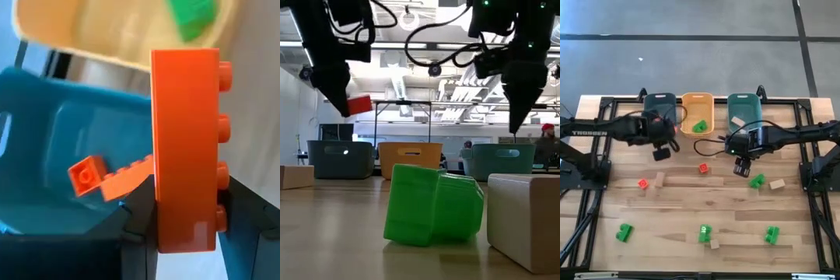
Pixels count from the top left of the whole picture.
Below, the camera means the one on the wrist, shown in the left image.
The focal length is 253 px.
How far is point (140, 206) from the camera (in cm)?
7.4
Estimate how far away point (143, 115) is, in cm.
26.2
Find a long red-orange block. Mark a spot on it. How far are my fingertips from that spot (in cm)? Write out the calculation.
Where the fingertips would meet: pixel (188, 186), depth ≈ 11.0 cm
Long red-orange block: pixel (184, 148), depth ≈ 8.1 cm
Forward = object depth - fingertip depth = 8.1 - 11.0 = -2.9 cm
Right of the fingertips ≈ -0.4 cm
Down from the fingertips ≈ -1.7 cm
Total distance = sqrt(forward^2 + right^2 + down^2) = sqrt((-2.9)^2 + (-0.4)^2 + (-1.7)^2) = 3.4 cm
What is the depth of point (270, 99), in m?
0.219
